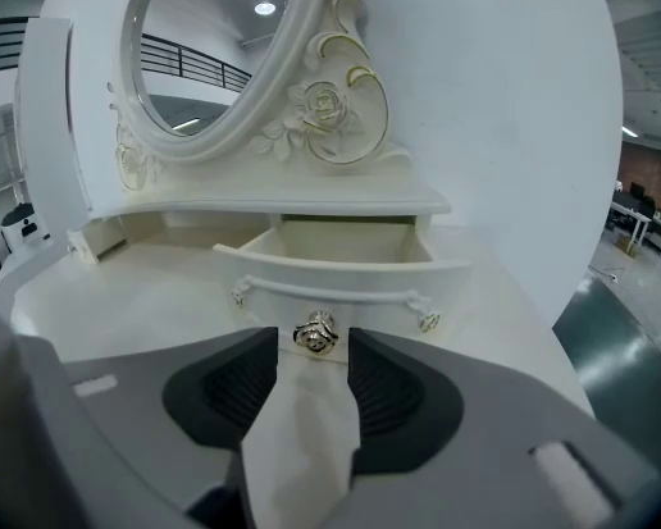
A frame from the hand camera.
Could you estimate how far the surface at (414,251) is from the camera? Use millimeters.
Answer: I'd say 172 millimeters.
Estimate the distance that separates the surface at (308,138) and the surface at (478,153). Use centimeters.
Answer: It comes to 26 centimeters.
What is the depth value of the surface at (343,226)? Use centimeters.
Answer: 19 centimeters from the camera.
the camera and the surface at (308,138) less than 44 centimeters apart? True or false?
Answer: True.
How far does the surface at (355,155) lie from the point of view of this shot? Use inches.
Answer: The surface at (355,155) sits about 10 inches away.
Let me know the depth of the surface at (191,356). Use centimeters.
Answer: Roughly 6 centimeters.
